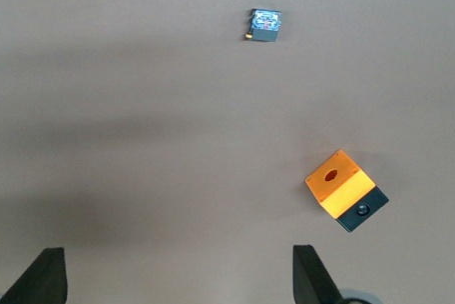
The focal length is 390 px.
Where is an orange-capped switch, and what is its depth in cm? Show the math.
Position in the image: (340, 186)
Edges: (322, 165), (368, 217)
Span in the image = sqrt((368 - 322)**2 + (217 - 165)**2) = 69 px
Actual span ~ 9.3 cm
Depth = focal length * actual span / span in the image = 390 * 9.3 / 69 = 52.6 cm
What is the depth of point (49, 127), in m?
0.55
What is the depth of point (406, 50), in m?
0.54
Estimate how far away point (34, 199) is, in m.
0.58
